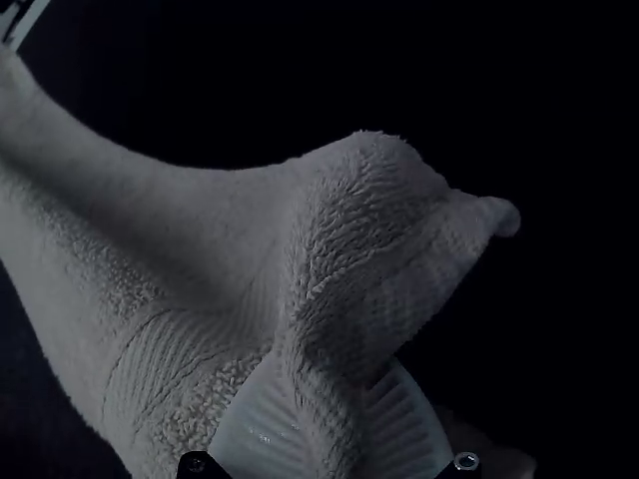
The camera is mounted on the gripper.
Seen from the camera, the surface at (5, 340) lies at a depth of 32.8 centimetres.
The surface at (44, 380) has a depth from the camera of 28.5 centimetres.
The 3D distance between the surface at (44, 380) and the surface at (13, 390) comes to 4.7 centimetres.
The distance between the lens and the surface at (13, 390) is 30.4 centimetres.
